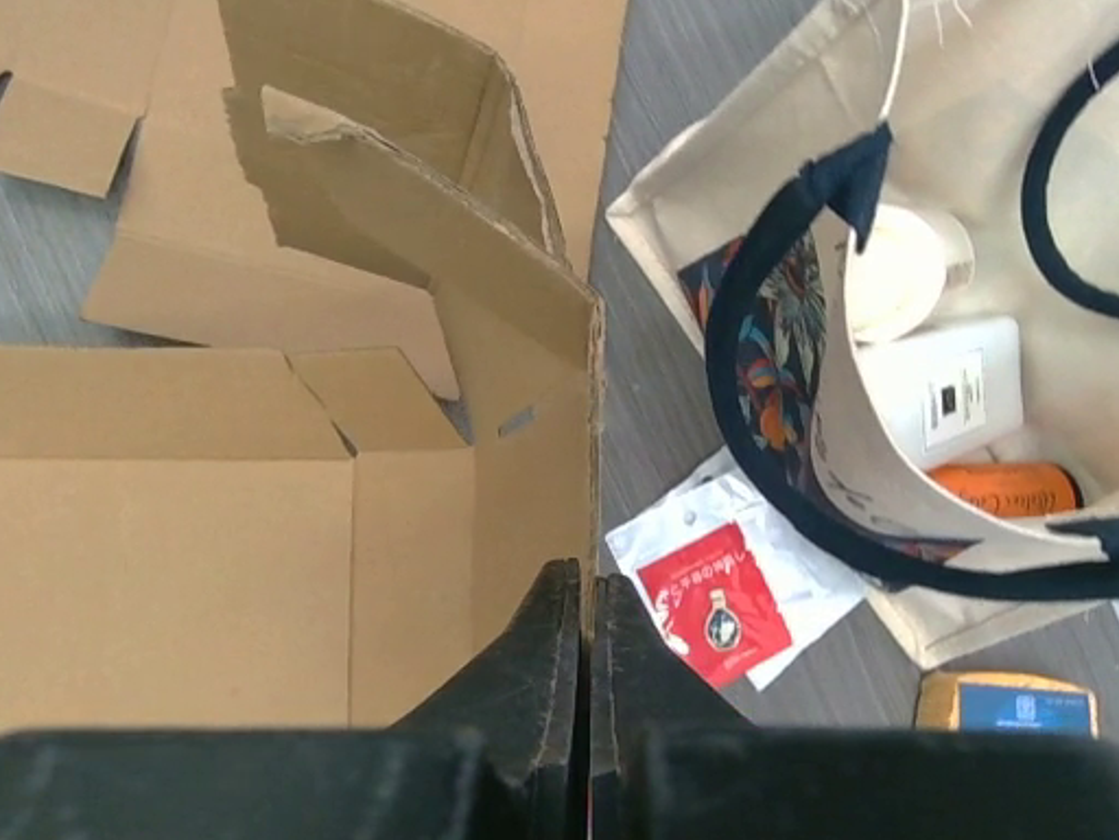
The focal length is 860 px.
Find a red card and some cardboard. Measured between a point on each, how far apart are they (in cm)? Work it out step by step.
Red card: at (709, 591), depth ≈ 48.2 cm
Cardboard: at (110, 44), depth ≈ 42.7 cm
Offset in the image plane ≈ 41.8 cm
Depth offset = 48.2 - 42.7 = 5.5 cm
Distance = √(offset in the image plane² + depth offset²) = √(41.8² + 5.5²) = 42.2 cm
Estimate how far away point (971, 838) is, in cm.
3.2
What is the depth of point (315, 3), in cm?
16.2
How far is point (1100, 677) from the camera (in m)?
0.571
